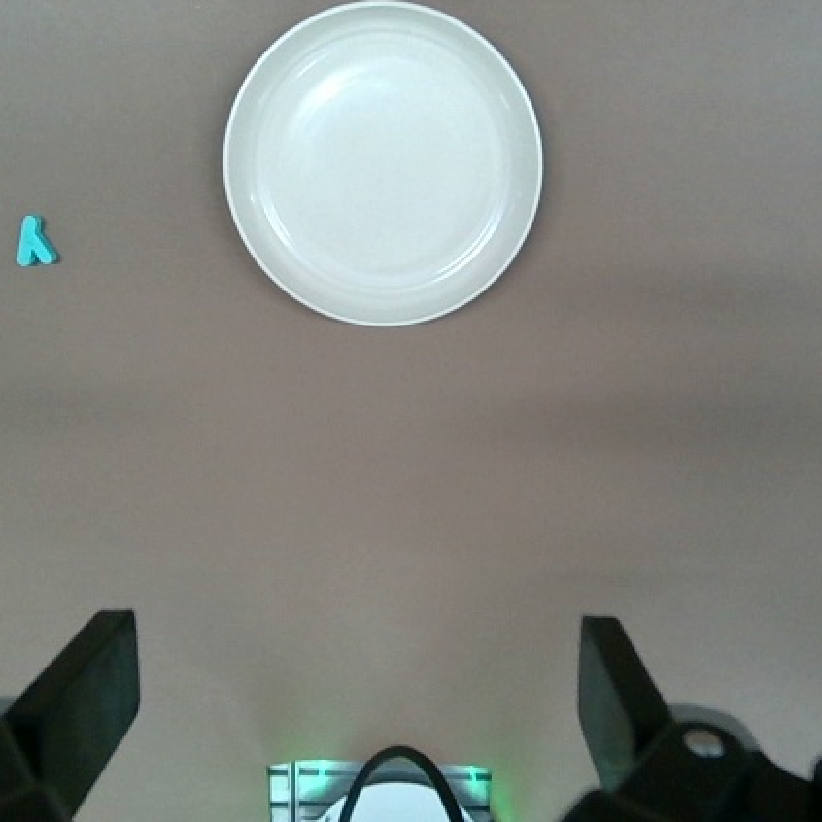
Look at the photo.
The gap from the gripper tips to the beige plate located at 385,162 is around 0.372 meters.
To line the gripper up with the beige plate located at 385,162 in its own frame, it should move 0.005 meters to the left and 0.148 meters up.
